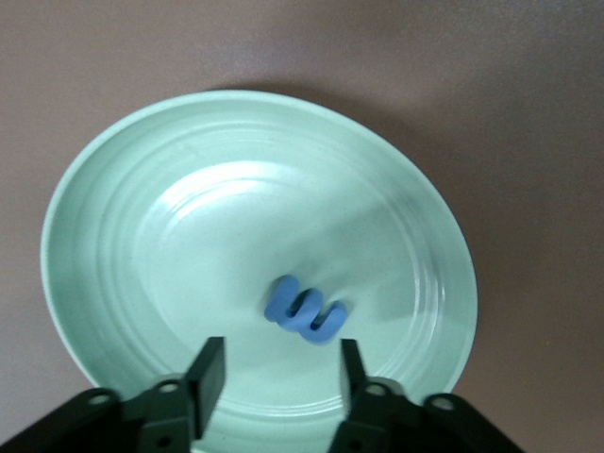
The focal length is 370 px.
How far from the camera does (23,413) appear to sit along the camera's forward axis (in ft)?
0.83

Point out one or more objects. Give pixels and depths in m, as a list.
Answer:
- green plate (189, 142): 0.158 m

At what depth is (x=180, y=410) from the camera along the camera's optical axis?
10.2 centimetres

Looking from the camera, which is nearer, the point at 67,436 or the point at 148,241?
the point at 67,436

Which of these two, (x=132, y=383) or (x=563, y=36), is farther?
(x=132, y=383)

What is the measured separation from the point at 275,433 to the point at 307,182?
14.9 centimetres

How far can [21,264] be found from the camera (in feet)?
0.67

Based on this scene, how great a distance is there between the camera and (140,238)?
18.5 cm

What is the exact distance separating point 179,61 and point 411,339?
0.17 meters

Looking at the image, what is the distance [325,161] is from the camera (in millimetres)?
154

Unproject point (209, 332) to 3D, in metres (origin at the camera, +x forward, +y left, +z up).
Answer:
(0.203, 0.053, -0.057)

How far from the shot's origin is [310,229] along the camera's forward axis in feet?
0.57

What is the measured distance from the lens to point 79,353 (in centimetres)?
18.9

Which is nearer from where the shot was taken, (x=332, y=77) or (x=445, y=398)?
(x=445, y=398)

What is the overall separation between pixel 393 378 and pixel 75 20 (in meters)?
0.22

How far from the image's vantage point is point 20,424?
0.847 ft

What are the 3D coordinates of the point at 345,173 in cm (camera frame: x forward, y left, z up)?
(15.5, -1.7, 2.4)

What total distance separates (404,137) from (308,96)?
0.146ft
